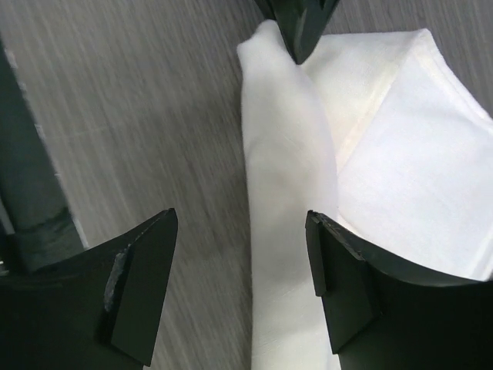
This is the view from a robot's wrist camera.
Where along the depth axis is the cloth at x=367, y=135, counting from the camera (cm)? Round it. Number only. 22
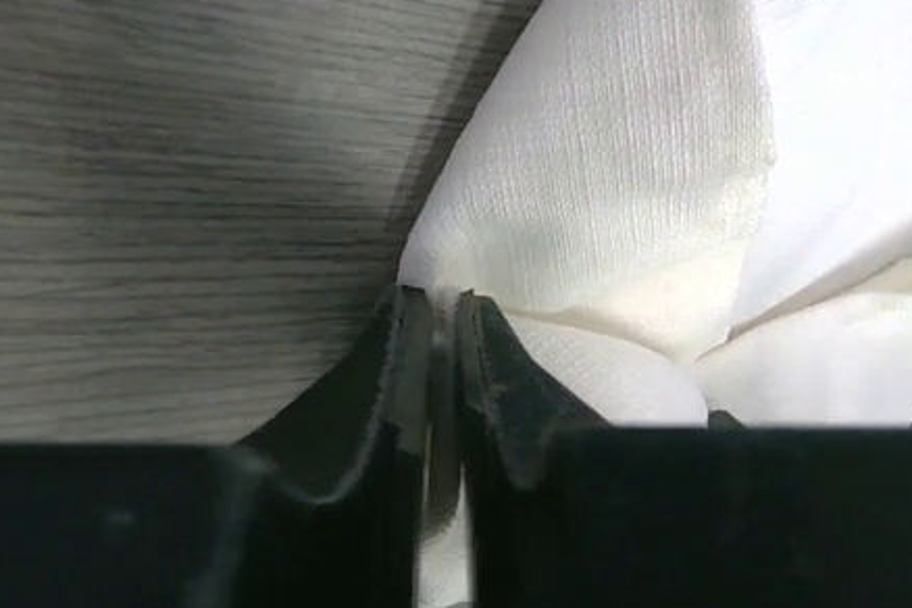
Where along the depth axis is the cloth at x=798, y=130, counting from the camera (cm)? Round it. Number only. 19
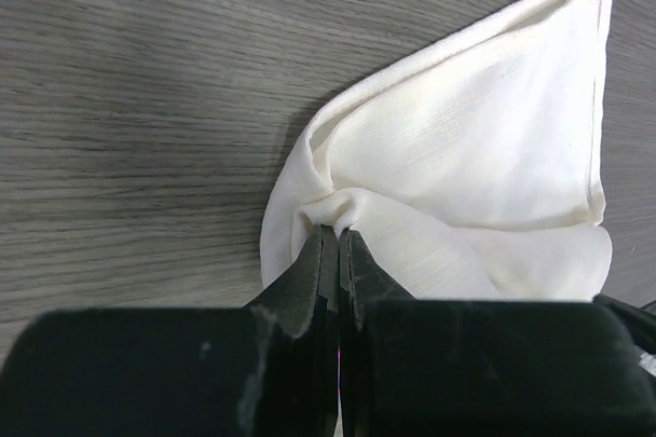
Where along the depth axis is the cloth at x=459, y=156, counting from the camera (cm)? Round it. Number only. 19
